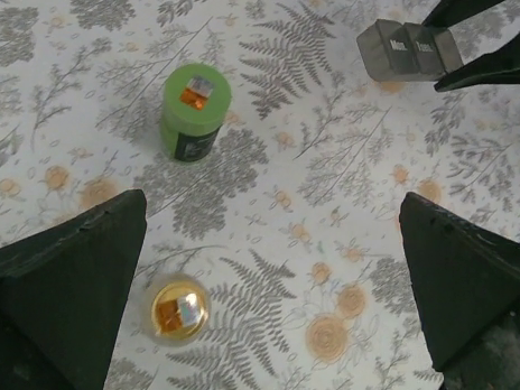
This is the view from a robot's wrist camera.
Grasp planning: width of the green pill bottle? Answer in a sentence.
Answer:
To fit around the green pill bottle, the fingers should spread 44 mm.
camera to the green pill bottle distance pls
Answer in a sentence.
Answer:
The green pill bottle appears at a camera distance of 320 mm.
